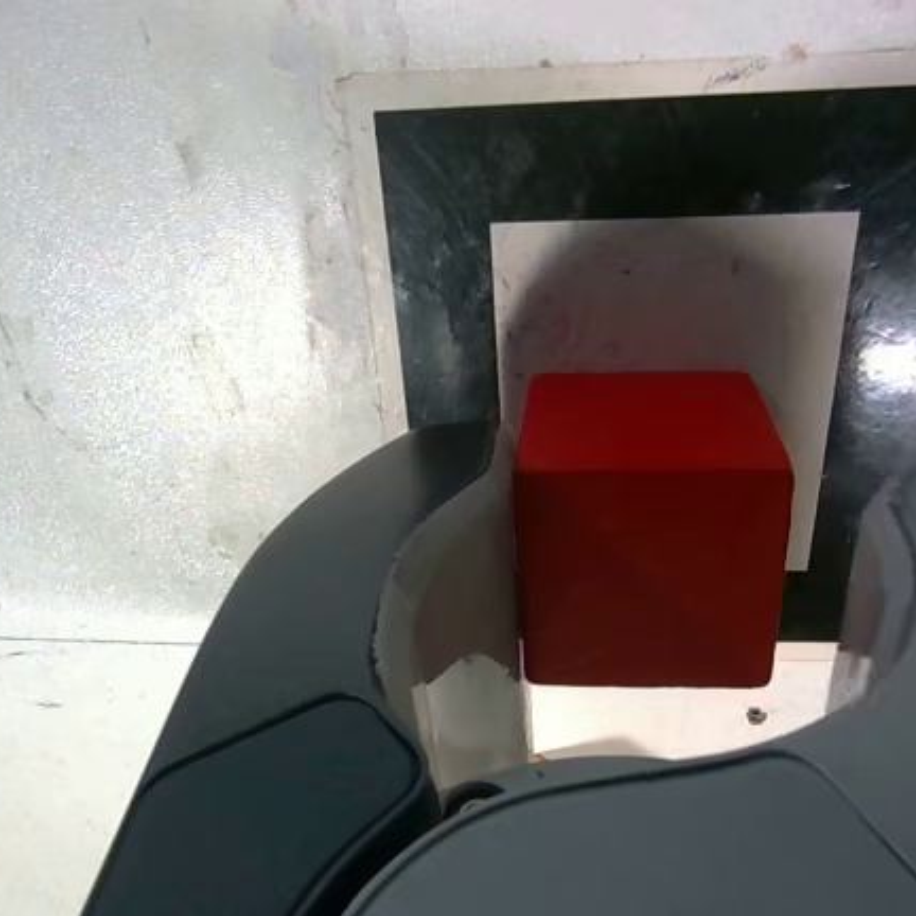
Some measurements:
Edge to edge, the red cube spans 3.7cm.
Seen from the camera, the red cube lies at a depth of 11.5cm.
